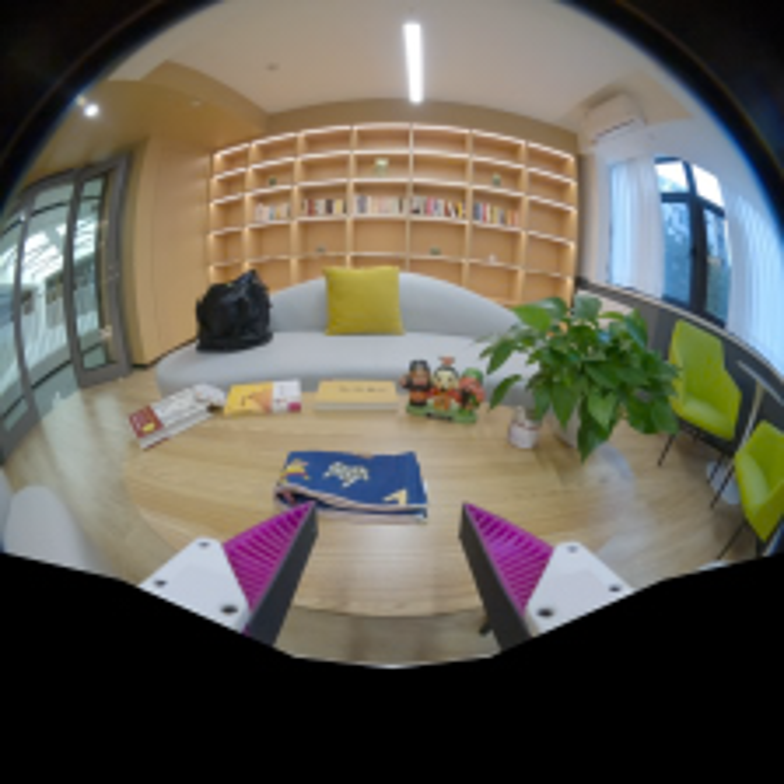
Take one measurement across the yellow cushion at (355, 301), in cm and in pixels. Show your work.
Physical size ≈ 36.8 cm
Edges: (327, 301), (397, 301)
Size in the image = 397 - 327 = 70 px
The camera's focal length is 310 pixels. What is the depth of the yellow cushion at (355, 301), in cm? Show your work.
Depth = focal length * physical size / size in the image = 310 * 36.8 / 70 = 163.0 cm
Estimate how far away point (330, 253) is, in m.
2.79
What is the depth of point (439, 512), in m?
0.46
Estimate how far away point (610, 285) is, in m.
2.21
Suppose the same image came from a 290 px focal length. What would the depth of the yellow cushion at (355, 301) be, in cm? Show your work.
Depth = focal length * physical size / size in the image = 290 * 36.8 / 70 = 152.5 cm
